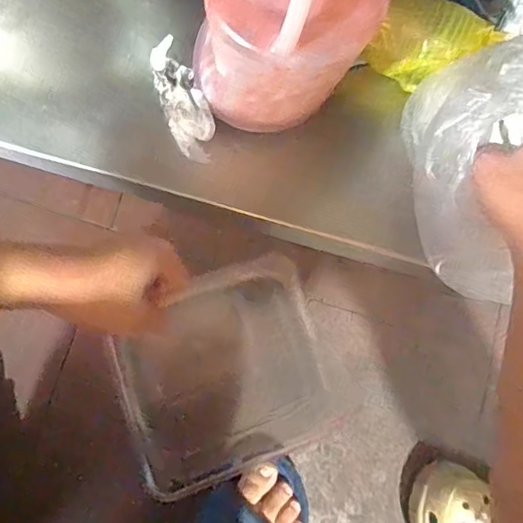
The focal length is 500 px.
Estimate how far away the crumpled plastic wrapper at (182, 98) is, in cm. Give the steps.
Endpoints: (161, 41), (205, 163)
Actual span ≈ 13.2 cm
Span in the image = √((205 - 161)² + (163 - 41)²) = 130 px
Distance from the camera = focal length · actual span / span in the image = 500 · 13.2 / 130 = 50.8 cm
